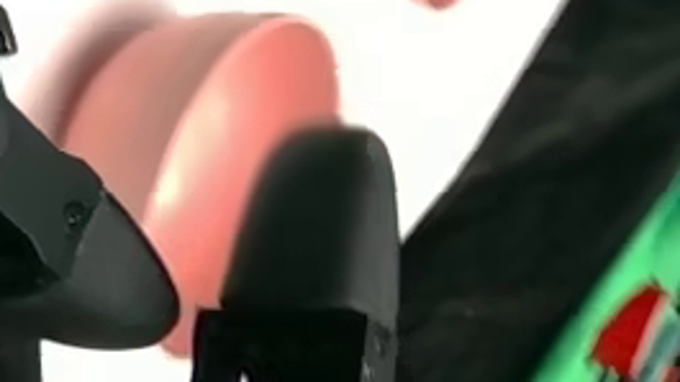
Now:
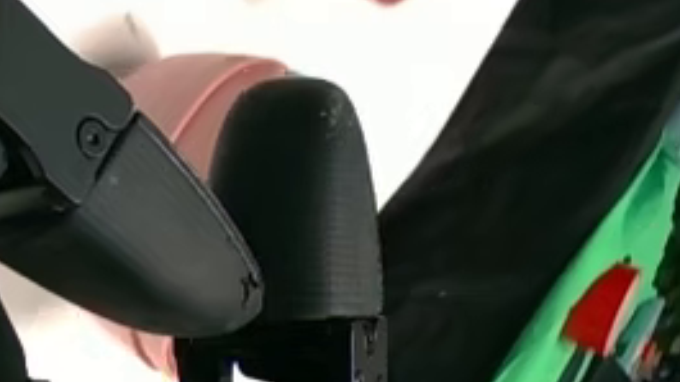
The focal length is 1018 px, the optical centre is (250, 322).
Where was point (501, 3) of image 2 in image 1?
[535, 18]
